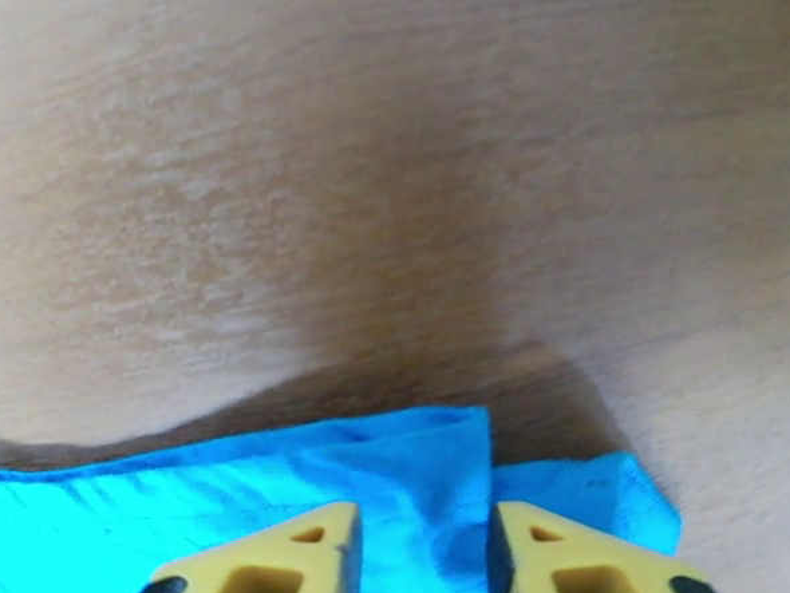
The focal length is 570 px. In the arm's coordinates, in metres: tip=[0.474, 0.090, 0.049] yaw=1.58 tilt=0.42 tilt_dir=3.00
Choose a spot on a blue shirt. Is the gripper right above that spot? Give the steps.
Blue shirt: pixel (323, 482)
Going straight down, the gripper lands at: (446, 461)
Offset right in the picture ≈ -0.026 m
Offset up in the picture ≈ -0.008 m
Picture right, in the arm's axes = (cos(yaw), sin(yaw)) = (cos(1.58), sin(1.58)) = (-0.009, 1.000)
Picture up, in the arm's axes = (-sin(yaw), cos(yaw)) = (-1.000, -0.009)
Move = offset right × picture right + offset up × picture up = -0.026 × (-0.009, 1.000) + (-0.008) × (-1.000, -0.009) = (0.008, -0.026) m
New position = tip + move = (0.474, 0.090) + (0.008, -0.026) = (0.482, 0.064) m
Length of the move = √(0.008² + (-0.026)²) = 0.027 m
Lined up (within 0.02 m)? 0.027 ≥ 0.02, so no
